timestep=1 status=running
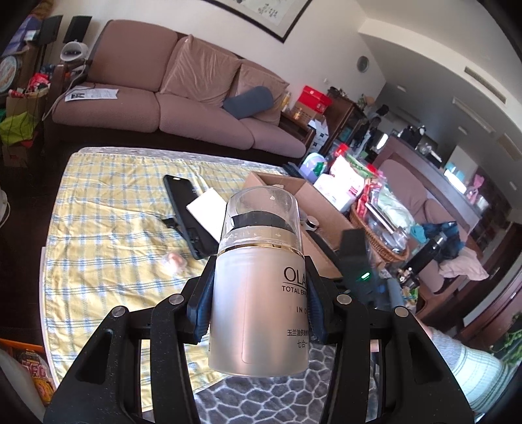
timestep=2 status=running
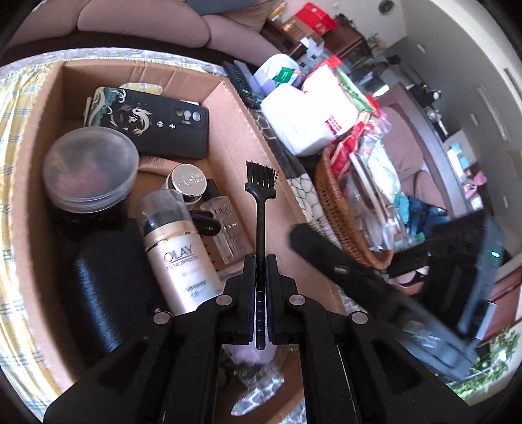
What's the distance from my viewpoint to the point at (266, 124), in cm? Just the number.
42.2
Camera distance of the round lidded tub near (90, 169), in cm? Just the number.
10.3
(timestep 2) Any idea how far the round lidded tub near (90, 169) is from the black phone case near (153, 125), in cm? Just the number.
10.9
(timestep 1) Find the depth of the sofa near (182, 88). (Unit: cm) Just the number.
114.9
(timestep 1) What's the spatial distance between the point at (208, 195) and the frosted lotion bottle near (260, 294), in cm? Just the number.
28.7
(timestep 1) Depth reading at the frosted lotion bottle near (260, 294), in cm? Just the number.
8.4
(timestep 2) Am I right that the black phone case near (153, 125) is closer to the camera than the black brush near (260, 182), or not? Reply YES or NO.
NO.
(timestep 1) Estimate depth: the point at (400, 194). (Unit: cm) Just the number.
158.6
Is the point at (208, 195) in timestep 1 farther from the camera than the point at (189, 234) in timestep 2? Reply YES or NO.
YES.
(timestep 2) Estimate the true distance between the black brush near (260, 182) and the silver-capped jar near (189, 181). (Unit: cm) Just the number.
7.6
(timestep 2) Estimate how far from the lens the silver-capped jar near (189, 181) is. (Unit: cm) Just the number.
18.2
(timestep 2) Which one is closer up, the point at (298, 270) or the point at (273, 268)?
point at (273, 268)
